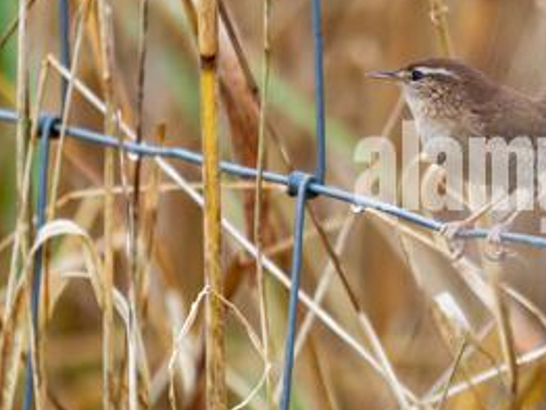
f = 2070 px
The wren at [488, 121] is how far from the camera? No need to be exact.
83 cm
